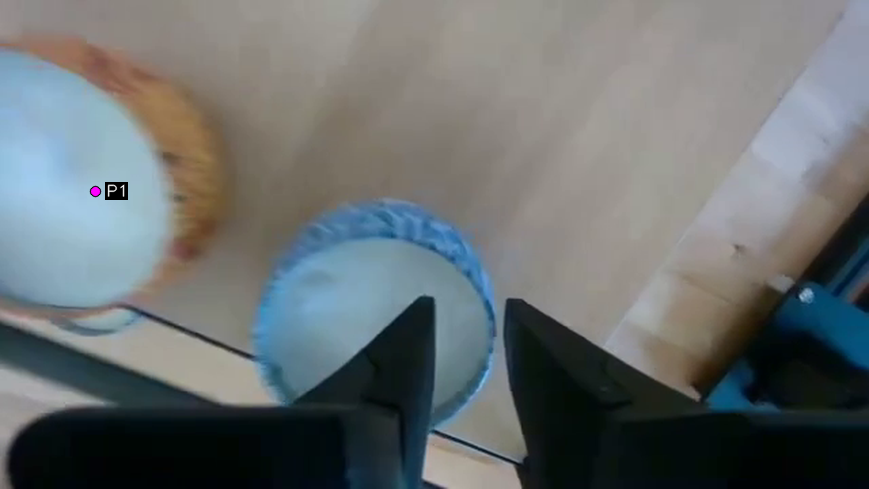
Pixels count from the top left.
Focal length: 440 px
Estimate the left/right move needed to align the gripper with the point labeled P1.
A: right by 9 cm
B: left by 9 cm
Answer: B
